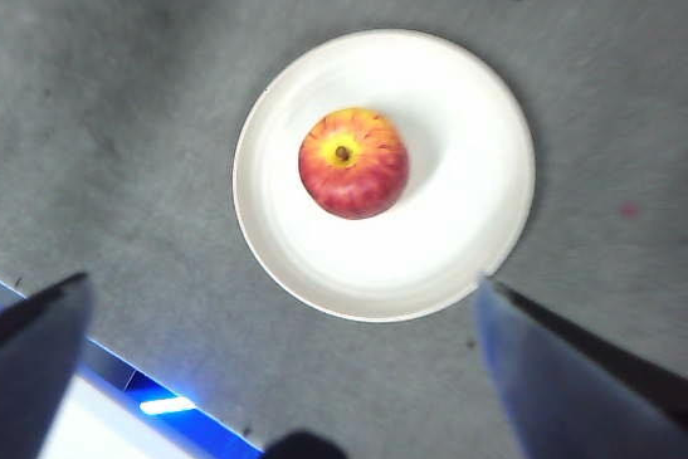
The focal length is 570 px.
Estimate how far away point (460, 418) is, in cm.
37.0
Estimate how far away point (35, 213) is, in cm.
47.0
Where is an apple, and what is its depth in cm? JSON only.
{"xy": [354, 157], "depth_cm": 35.5}
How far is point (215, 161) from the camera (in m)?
0.444
